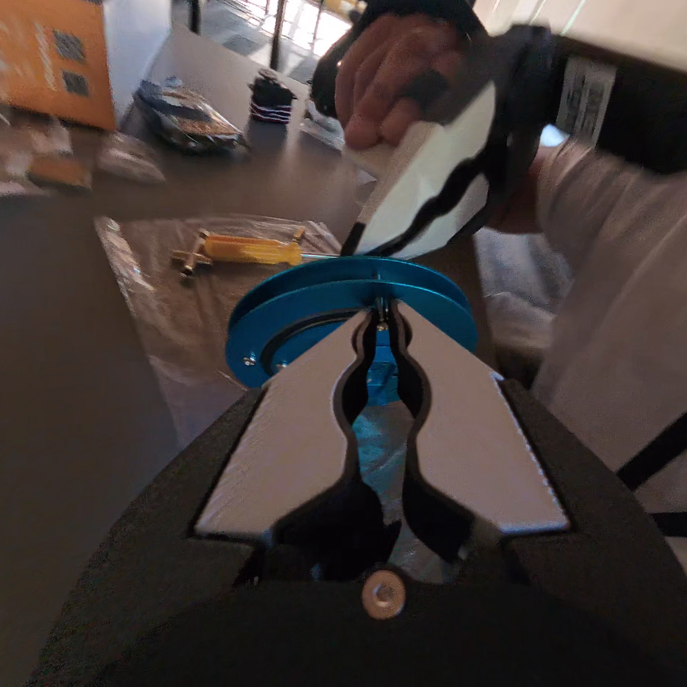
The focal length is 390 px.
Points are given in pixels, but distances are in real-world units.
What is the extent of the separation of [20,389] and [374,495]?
0.179 metres

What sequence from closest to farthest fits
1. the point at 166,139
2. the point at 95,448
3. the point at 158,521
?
the point at 158,521 < the point at 95,448 < the point at 166,139

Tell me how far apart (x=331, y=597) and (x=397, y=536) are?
0.168m

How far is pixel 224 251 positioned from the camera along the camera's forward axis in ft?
0.950

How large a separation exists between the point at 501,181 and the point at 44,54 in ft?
1.112

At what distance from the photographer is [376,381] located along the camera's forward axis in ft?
0.624

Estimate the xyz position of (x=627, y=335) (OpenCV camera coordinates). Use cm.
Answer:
(21.5, -0.7, 26.8)

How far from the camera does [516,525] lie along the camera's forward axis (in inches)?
2.40

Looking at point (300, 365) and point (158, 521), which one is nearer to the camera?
point (158, 521)

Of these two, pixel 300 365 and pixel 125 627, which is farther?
pixel 300 365

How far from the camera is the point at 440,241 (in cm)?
19.0

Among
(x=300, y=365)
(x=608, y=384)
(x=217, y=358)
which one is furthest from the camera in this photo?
(x=608, y=384)

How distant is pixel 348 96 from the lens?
21.0cm

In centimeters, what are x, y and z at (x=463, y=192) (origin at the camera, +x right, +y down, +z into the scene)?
(6.0, -7.5, 18.5)

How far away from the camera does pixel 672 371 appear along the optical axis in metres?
0.229

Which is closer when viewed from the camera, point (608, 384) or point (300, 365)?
point (300, 365)

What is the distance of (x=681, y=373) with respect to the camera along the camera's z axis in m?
0.223

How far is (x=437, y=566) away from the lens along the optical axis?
19.9 centimetres

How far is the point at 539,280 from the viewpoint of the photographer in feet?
6.641

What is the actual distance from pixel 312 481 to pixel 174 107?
0.412 metres

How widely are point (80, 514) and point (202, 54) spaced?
586 millimetres

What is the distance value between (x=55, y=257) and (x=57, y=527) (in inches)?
6.42

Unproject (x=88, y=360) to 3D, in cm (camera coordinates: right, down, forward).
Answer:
(-13.1, 0.9, 22.2)
